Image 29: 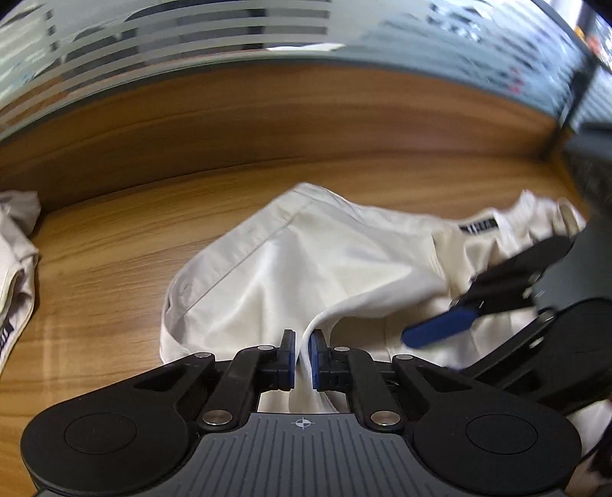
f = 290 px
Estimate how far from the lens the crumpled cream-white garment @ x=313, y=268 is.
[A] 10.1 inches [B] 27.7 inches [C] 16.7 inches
A

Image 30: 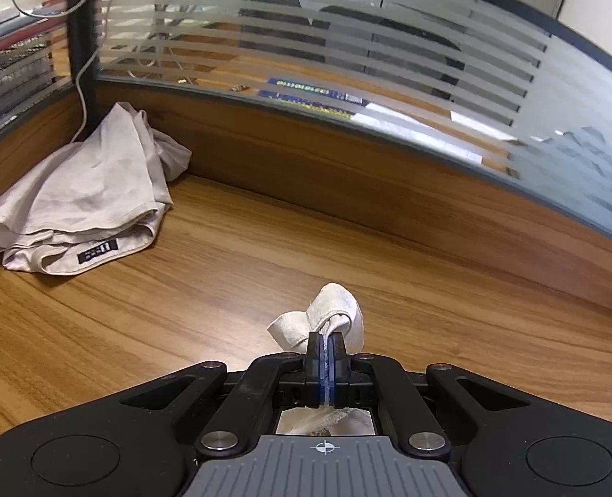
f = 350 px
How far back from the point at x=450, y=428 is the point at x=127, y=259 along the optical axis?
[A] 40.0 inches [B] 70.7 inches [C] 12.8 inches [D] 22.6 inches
C

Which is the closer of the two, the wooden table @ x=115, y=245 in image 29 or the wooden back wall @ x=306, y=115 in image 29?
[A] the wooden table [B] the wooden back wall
A

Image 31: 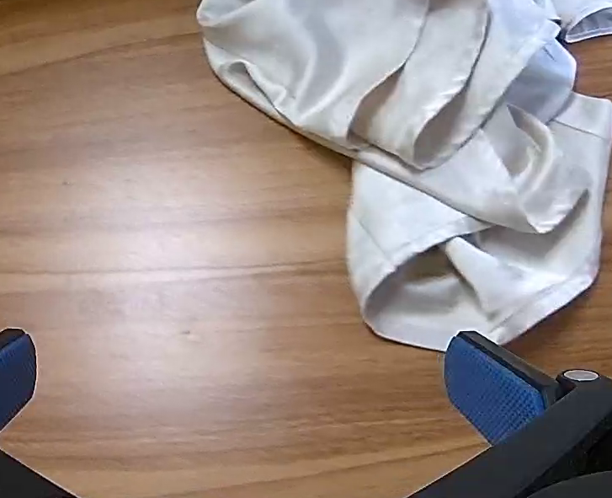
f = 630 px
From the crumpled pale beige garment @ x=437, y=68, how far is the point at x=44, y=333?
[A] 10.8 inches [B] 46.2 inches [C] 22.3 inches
A

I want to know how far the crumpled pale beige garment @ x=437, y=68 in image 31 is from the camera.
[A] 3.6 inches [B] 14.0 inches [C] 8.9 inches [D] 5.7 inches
B

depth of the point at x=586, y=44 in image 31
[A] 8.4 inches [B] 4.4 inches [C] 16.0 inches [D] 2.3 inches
C

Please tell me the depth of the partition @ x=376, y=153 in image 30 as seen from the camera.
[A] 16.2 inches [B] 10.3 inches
A

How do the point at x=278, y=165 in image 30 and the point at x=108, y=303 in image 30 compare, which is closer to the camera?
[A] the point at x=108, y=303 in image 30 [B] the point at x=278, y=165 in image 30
A

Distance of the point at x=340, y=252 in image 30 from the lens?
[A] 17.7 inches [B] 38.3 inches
A

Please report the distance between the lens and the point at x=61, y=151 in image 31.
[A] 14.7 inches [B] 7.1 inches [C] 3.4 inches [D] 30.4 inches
A

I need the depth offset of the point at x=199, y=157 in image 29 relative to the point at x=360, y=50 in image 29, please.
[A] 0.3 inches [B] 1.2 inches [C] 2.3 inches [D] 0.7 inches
C

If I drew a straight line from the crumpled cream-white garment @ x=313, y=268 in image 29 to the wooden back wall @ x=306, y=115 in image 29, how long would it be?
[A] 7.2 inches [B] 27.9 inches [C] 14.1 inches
A

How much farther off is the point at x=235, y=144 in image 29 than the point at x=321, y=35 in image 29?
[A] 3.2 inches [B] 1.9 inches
A

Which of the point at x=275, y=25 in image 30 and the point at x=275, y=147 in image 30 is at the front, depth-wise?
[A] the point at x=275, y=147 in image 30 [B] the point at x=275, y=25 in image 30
B

